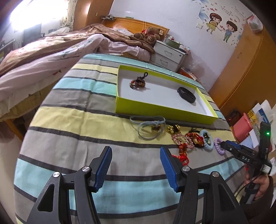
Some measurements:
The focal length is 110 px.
The camera is separated from the lime-green box lid at 160,109 by 7.3 inches.
In this image, the point at 134,40 is behind the beaded charm at 138,83 by roughly 29.4 inches.
From the look of it, the point at 176,146 is 7.0 inches from the camera.
Seen from the camera, of the point at 134,154 and the black wristband at 186,94 the further one is the black wristband at 186,94.
The distance from the camera to the point at 114,77 comes out to 10.3 inches.
Comparing how far the point at 106,199 and the point at 207,61 are from the camera, the nearer is the point at 106,199.
The camera is separated from the point at 179,66 by 47.8 inches.
